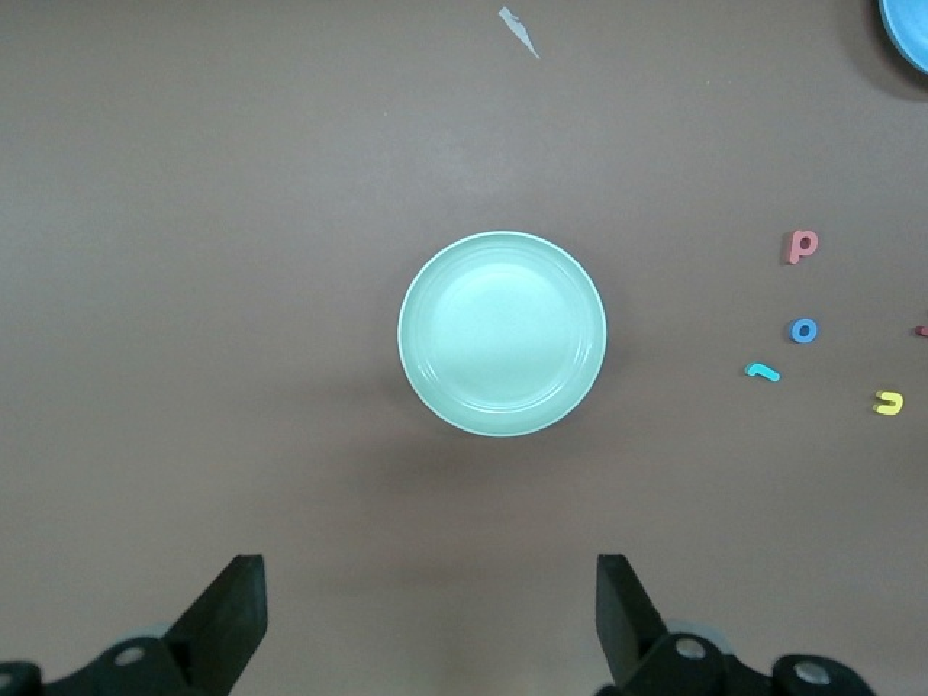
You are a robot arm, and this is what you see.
Give the distance from the end effector fingertips to the green plate near x=500, y=332. I need it in cm. Tell me briefly.
Answer:
About 39.9 centimeters straight-line.
